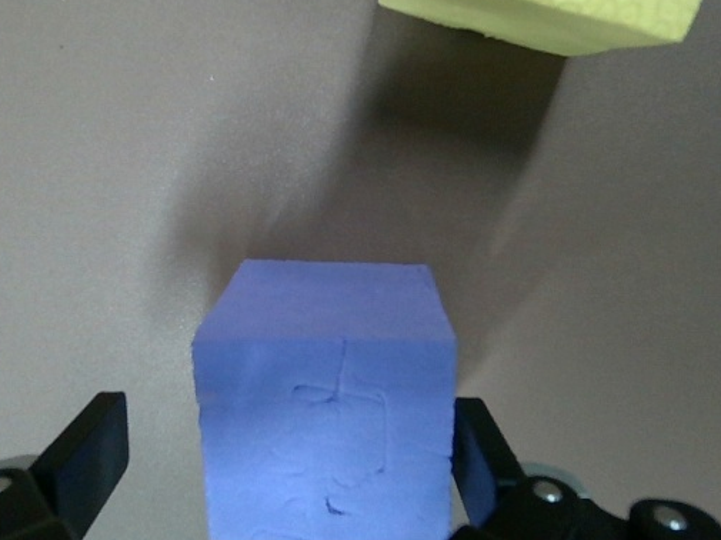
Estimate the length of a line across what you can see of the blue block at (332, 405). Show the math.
Physical size ≈ 6.1 cm
Edges: (198, 400), (453, 410)
Size in pixels = sqrt((453 - 198)^2 + (410 - 400)^2) = 255 px
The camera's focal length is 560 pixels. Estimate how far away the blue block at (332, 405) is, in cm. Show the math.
Distance from the camera = focal length * physical size / size in pixels = 560 * 6.1 / 255 = 13.4 cm
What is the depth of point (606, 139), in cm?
17.0
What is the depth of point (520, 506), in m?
0.10
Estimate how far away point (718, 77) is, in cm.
16.3
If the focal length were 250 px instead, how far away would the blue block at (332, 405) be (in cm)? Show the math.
Distance from the camera = focal length * physical size / size in pixels = 250 * 6.1 / 255 = 6.0 cm
